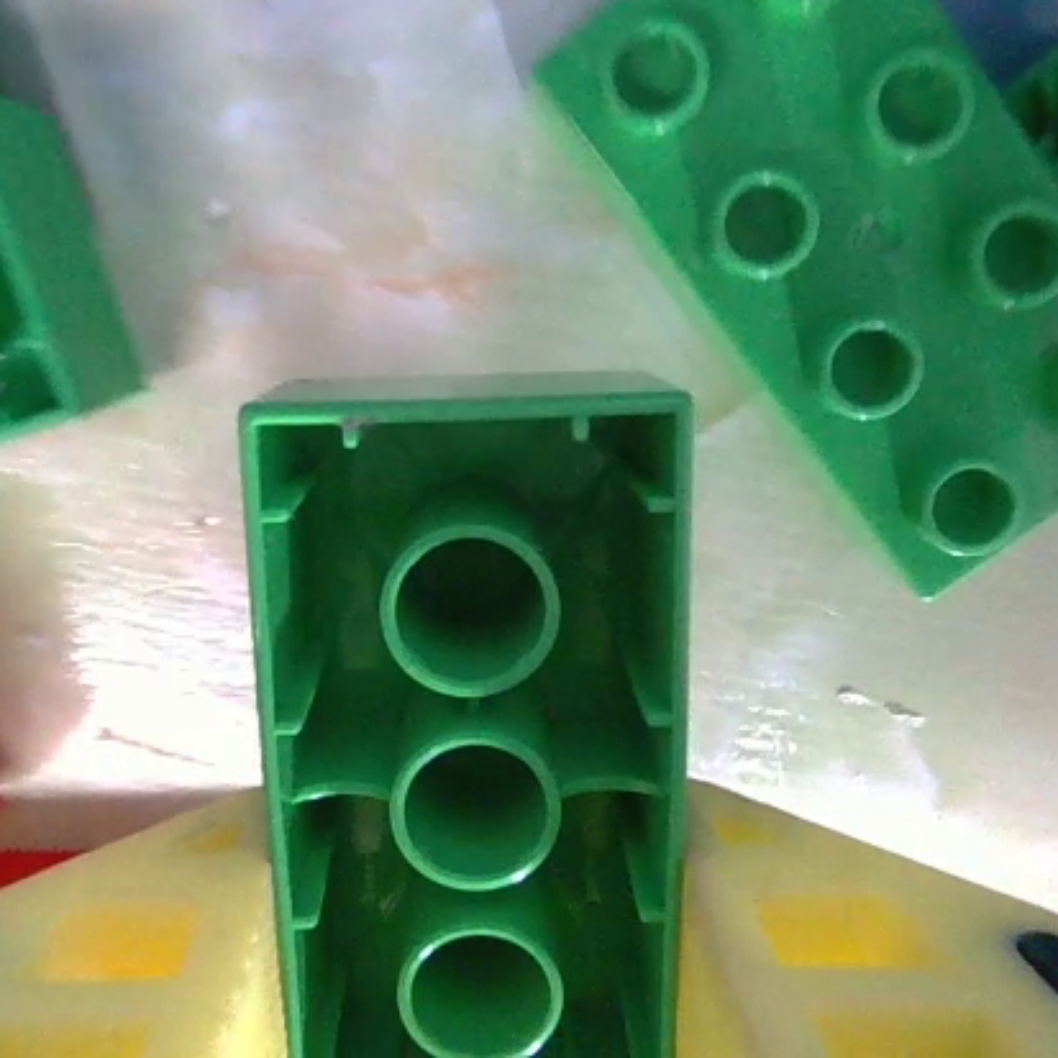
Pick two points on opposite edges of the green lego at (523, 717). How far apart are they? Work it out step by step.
Physical span: about 3.0 cm
Edges: (262, 717), (682, 717)
Span in pixels = 682 - 262 = 420 px
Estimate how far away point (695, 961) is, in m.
0.065
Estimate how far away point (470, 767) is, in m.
0.084
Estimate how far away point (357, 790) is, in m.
0.076
